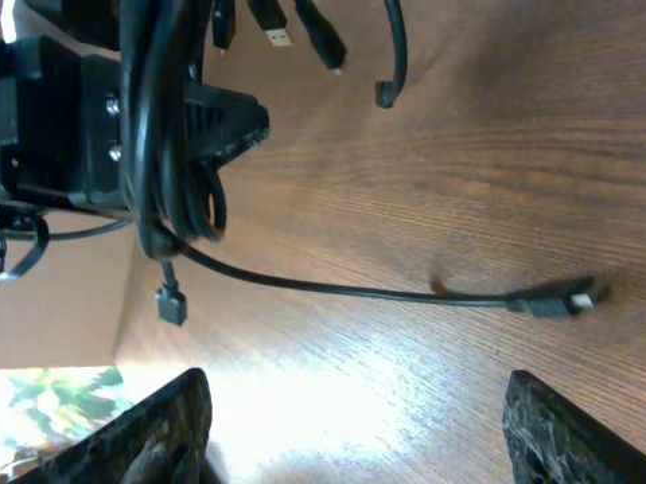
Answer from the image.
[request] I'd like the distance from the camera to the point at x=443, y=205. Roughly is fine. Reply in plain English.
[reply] I'd say 10 inches.
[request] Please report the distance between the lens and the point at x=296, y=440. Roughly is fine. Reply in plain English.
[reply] Its depth is about 14 inches.
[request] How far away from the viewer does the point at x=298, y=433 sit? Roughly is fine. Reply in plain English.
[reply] It's roughly 14 inches from the lens.
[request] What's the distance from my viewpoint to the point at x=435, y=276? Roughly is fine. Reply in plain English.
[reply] Roughly 10 inches.
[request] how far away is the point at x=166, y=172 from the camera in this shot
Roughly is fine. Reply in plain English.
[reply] Around 6 inches.
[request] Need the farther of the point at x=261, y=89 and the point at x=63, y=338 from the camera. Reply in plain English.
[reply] The point at x=63, y=338, I'd say.
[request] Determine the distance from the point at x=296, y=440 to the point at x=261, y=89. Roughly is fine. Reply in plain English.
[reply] It comes to 14 inches.
